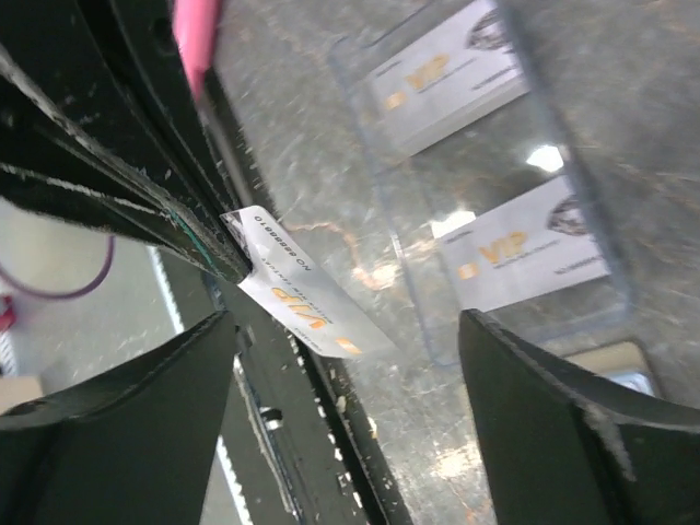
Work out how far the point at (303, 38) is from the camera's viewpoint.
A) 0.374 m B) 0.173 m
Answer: A)
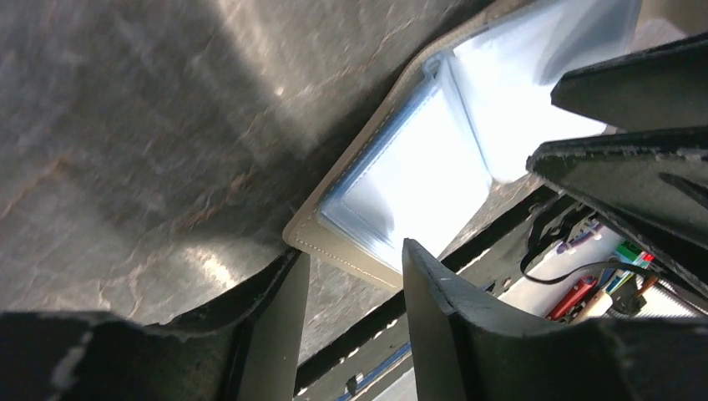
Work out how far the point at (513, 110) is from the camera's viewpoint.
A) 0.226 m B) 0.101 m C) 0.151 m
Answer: C)
